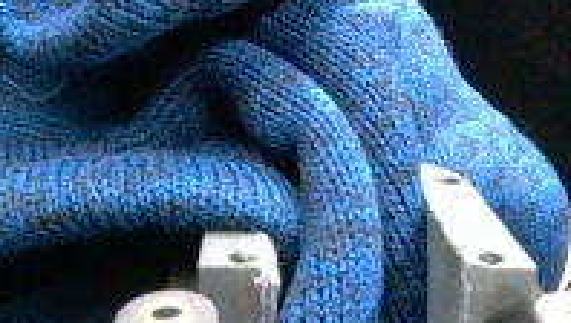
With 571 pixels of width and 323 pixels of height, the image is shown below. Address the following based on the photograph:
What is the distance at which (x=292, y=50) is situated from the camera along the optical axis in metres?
0.092

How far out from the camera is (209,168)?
0.087 metres

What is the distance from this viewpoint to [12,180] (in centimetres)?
8.3

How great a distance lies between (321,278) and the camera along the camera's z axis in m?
0.079

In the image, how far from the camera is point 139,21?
0.081 meters

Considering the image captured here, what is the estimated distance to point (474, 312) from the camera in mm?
77

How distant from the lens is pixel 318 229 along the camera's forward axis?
0.082m

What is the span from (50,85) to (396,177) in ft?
0.175

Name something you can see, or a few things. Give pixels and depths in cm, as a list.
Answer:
- knit garment (105, 119): 9.6 cm

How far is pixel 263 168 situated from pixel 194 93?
0.016 m

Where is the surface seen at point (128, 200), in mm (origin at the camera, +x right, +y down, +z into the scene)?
(-21, 5, 83)

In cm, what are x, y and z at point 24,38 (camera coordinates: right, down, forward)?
(-3.6, -1.7, 8.6)

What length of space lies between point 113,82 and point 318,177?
0.036m

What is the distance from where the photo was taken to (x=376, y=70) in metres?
0.091

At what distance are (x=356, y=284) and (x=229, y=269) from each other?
16mm
